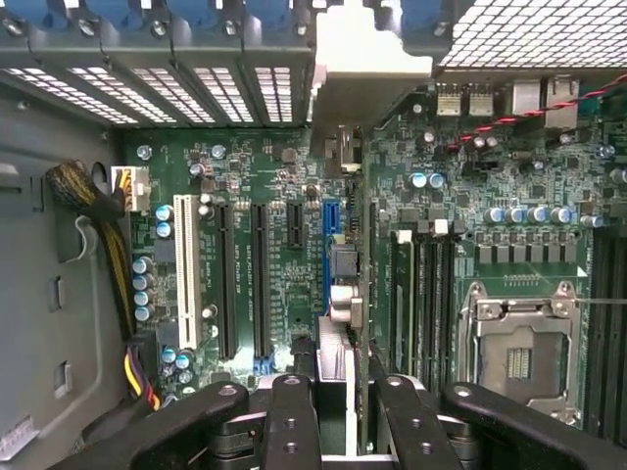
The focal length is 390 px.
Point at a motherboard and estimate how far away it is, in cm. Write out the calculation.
Position in the image: (482, 220)
Opposite edges: (131, 235), (592, 262)
Span in pixels = sqrt((592 - 131)^2 + (262 - 235)^2) = 462 px
Real span ≈ 27.6 cm
Distance = focal length * real span / span in pixels = 390 * 27.6 / 462 = 23.3 cm
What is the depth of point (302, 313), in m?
0.229
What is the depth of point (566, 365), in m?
0.236
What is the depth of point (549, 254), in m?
0.224
